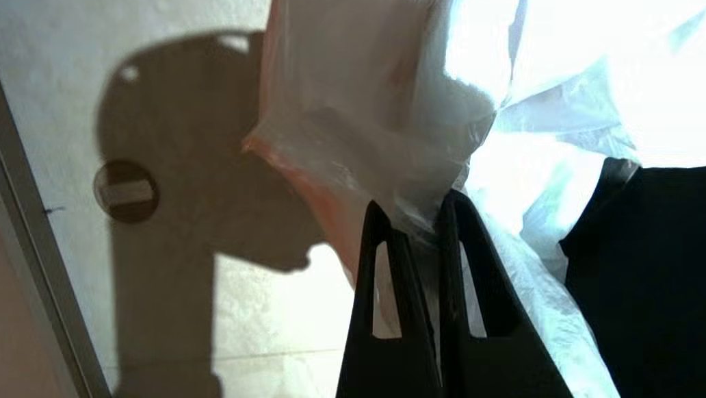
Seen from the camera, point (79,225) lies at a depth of 44.5 cm.
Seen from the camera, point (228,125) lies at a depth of 40.7 cm.
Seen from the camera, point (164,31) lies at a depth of 39.4 cm.
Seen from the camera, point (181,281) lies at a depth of 44.8 cm.
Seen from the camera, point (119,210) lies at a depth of 43.6 cm.
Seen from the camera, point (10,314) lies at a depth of 40.3 cm.
